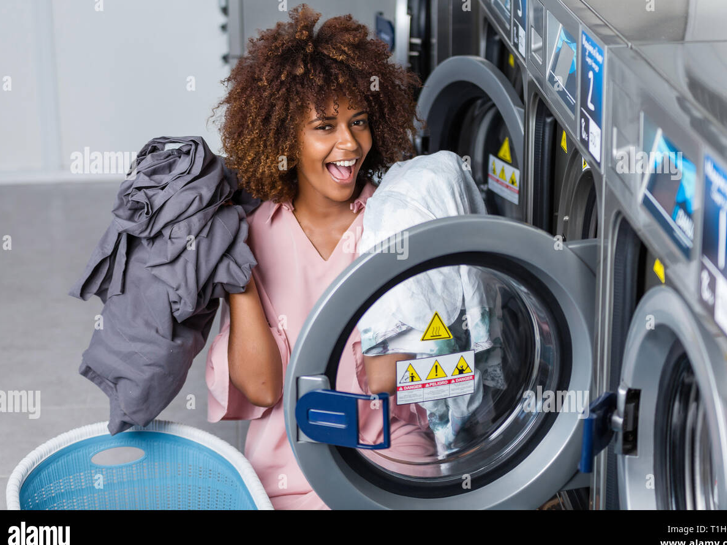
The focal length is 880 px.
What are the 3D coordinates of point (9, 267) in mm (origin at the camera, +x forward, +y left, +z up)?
(3594, 1432, 21)

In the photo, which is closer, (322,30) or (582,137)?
(582,137)

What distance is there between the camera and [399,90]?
1.75m

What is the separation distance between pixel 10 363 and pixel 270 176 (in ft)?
5.48

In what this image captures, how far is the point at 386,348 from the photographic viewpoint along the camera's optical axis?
1.48 meters

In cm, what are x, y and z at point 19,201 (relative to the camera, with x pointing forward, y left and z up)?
(423, 164, 34)

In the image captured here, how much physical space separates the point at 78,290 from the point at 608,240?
2.97 feet

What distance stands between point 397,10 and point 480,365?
6.07 feet

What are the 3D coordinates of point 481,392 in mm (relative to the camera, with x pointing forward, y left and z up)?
(1535, -206, -209)

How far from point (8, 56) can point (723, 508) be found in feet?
13.8

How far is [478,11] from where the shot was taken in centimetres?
251

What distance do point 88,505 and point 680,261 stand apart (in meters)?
1.27

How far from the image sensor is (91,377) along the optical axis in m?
1.55

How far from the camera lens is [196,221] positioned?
1.47 meters

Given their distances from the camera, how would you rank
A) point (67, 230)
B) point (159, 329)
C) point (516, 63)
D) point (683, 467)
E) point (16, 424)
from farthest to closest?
point (67, 230), point (16, 424), point (516, 63), point (159, 329), point (683, 467)

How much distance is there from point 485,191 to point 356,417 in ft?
3.94

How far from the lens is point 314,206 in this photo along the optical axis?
1707 mm

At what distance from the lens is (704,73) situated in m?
1.04

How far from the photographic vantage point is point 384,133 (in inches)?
69.0

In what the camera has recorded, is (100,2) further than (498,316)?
Yes

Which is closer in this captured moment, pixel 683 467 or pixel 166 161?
pixel 683 467

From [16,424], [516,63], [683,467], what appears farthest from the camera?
[16,424]

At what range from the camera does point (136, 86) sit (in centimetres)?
441
